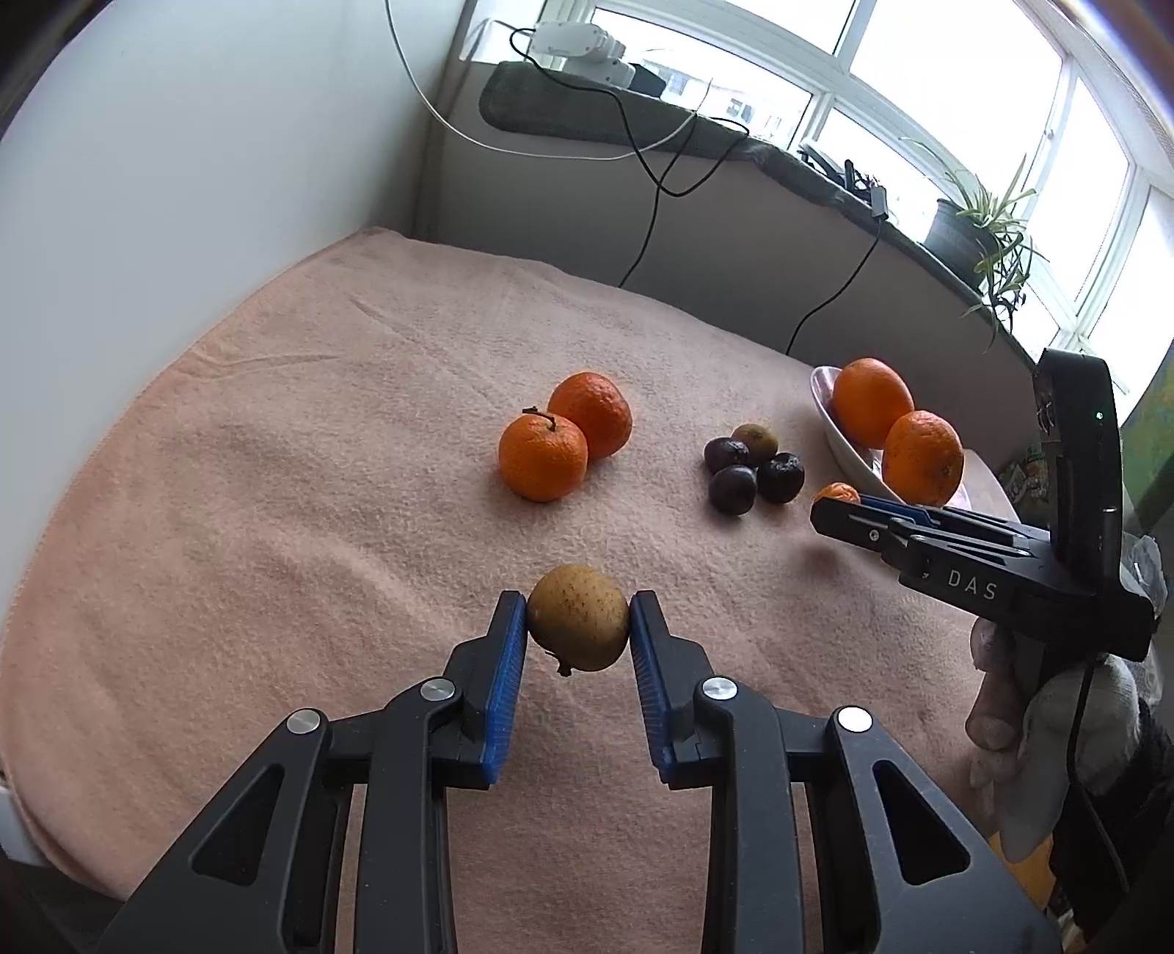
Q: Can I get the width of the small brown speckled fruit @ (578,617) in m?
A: 0.026
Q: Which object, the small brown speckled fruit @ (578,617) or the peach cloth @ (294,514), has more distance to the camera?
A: peach cloth
